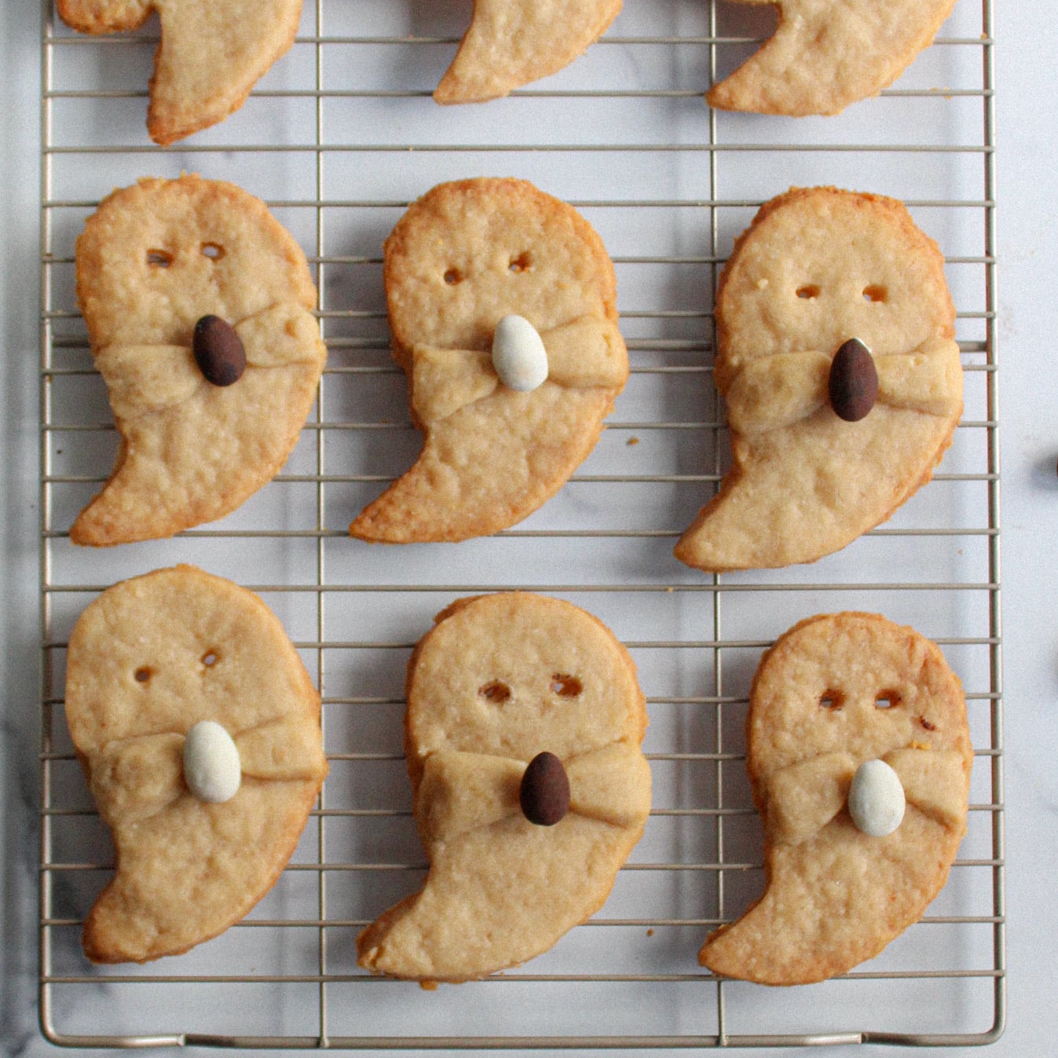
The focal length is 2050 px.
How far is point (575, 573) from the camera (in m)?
0.54
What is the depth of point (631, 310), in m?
0.54
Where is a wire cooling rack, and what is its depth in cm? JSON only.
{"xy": [666, 287], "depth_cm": 54.4}
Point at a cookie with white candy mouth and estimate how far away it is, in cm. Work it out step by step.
Pixel: (149, 773)
Endpoints: (177, 954), (191, 571)
Apparent size = √((191 - 177)² + (954 - 571)²) = 383 px
Real size ≈ 9.7 cm
Distance from the camera = focal length · real size / apparent size = 2050 · 9.7 / 383 = 51.9 cm
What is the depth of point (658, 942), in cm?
53.8
